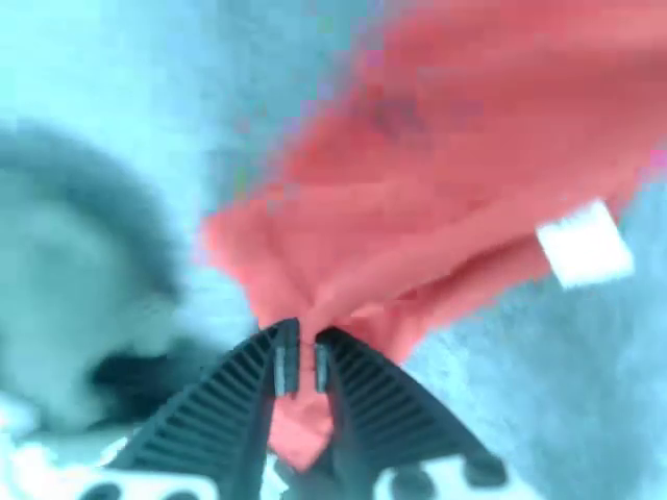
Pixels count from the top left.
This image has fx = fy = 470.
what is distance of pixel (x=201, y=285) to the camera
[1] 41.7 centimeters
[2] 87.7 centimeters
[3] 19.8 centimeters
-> 3
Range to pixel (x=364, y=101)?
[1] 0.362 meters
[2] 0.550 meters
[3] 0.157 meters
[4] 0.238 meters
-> 3
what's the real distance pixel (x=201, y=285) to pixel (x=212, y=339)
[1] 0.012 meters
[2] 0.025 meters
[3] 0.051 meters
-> 2
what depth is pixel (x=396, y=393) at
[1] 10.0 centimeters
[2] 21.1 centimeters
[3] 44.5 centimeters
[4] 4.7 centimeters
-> 1
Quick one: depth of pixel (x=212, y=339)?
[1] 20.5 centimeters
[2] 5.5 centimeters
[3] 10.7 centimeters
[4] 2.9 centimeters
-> 1
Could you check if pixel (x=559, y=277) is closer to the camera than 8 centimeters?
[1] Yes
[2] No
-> 2
